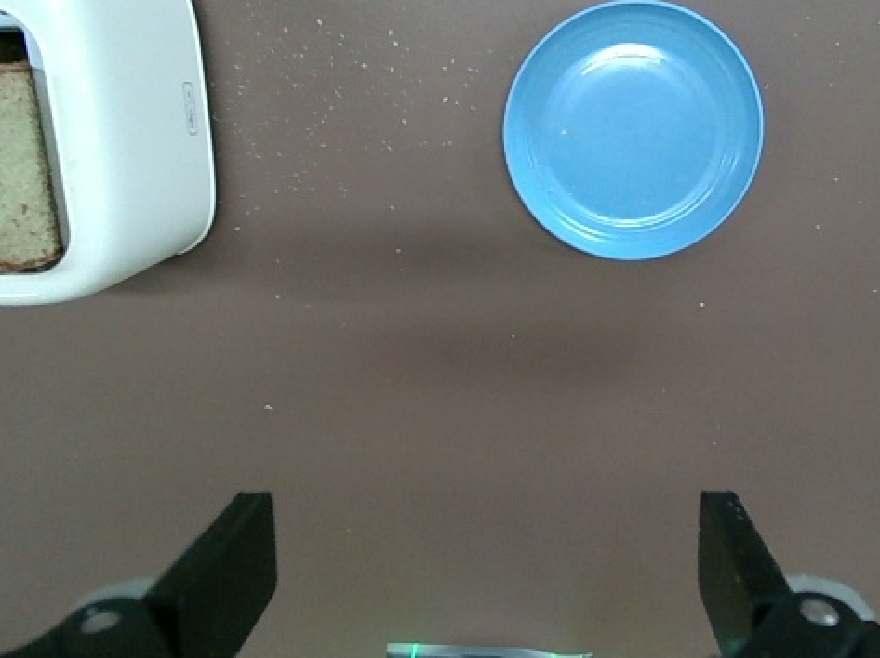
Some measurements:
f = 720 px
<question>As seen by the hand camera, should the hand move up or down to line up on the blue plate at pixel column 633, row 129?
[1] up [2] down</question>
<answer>[1]</answer>
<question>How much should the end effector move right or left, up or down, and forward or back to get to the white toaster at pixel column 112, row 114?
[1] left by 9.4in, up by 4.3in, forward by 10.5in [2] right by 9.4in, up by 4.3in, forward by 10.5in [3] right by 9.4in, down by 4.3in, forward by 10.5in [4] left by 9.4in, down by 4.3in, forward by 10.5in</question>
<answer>[1]</answer>
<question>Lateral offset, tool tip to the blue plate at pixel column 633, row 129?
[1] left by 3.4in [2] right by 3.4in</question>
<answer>[2]</answer>
